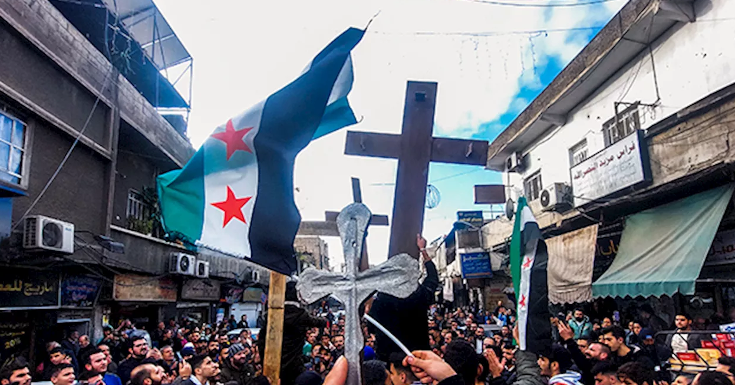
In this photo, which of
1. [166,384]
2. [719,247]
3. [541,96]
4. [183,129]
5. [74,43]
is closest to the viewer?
[166,384]

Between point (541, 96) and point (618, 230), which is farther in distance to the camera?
point (541, 96)

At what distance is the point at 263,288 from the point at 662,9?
22874mm

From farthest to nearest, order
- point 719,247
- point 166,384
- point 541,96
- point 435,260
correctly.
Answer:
point 435,260, point 541,96, point 719,247, point 166,384

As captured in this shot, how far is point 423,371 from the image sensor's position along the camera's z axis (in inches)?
98.4

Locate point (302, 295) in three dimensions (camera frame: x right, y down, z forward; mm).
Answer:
(-417, 653, 3234)

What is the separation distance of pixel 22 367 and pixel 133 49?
39.6 ft

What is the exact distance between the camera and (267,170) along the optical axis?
4897 mm

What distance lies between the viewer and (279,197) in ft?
16.0

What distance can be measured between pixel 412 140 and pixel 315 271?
5.40ft

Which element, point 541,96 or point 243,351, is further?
point 541,96

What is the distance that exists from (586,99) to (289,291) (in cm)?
1138

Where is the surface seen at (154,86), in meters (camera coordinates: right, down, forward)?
(-7.30, -3.61, 17.41)

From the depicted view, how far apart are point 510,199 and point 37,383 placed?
13.5 meters

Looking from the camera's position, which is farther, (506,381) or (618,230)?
(618,230)

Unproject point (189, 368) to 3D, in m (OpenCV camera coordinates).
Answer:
(-1.78, 1.76, 5.09)

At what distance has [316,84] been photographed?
504 centimetres

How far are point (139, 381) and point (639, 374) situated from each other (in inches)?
172

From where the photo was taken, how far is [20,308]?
9561mm

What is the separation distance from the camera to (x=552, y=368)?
183 inches

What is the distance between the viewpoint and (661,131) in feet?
31.9

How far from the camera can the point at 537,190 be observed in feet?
56.5

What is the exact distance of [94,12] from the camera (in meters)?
13.4
